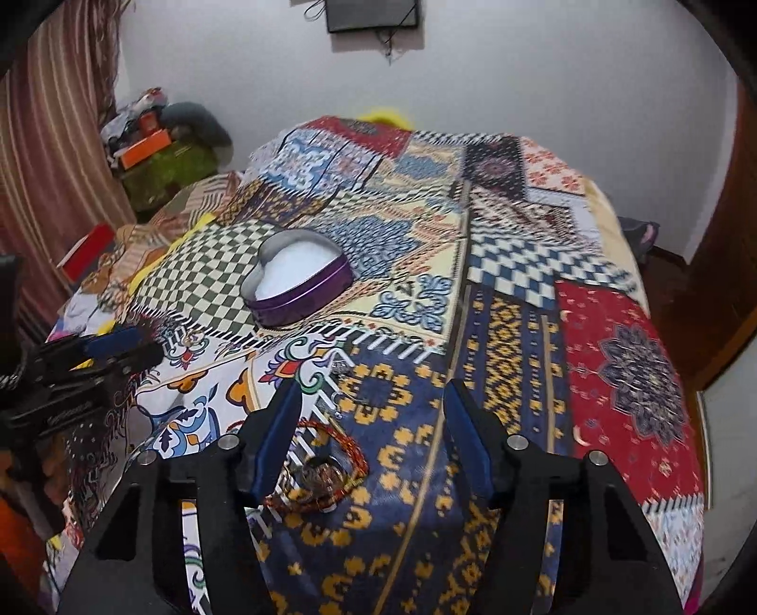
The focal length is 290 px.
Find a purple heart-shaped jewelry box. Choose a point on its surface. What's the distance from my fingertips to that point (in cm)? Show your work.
Where the fingertips would meet: at (371, 393), depth ≈ 12.9 cm
Purple heart-shaped jewelry box: at (303, 300), depth ≈ 24.0 cm
Forward = object depth - fingertip depth = 24.0 - 12.9 = 11.1 cm
Right of the fingertips ≈ -5.6 cm
Down from the fingertips ≈ -4.7 cm
Straight-line distance = sqrt(forward^2 + right^2 + down^2) = sqrt(11.1^2 + (-5.6)^2 + (-4.7)^2) = 13.3 cm
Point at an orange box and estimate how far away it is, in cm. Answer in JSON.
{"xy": [159, 139], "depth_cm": 97.0}
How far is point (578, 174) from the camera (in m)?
0.46
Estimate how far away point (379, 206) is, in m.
0.36
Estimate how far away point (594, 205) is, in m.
0.42
